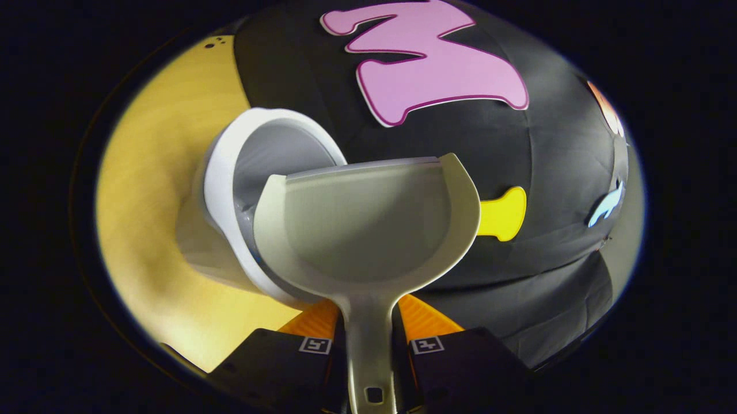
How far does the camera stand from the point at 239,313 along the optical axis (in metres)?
0.27

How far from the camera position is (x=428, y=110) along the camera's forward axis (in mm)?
274

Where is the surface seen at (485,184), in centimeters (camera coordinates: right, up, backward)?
(24.7, 6.5, -33.4)

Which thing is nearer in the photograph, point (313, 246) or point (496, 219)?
point (313, 246)

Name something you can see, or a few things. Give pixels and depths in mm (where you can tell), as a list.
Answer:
- dustpan [368,230]: 167 mm
- garbage bin [230,190]

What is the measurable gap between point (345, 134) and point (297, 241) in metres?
0.27

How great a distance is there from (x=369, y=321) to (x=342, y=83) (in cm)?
39.3

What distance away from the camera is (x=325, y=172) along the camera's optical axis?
0.608 ft

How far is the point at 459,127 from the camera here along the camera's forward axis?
282 millimetres

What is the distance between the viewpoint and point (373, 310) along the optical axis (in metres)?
0.10

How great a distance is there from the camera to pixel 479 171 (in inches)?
12.65

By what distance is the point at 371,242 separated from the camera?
164 mm

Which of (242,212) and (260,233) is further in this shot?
(242,212)

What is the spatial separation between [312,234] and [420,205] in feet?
0.35

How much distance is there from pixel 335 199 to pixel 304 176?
0.05m

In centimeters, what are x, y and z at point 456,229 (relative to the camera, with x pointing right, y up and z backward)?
(7.7, -1.8, -14.9)

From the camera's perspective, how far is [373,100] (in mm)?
278

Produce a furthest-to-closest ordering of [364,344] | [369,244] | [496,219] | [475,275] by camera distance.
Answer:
[475,275]
[496,219]
[369,244]
[364,344]
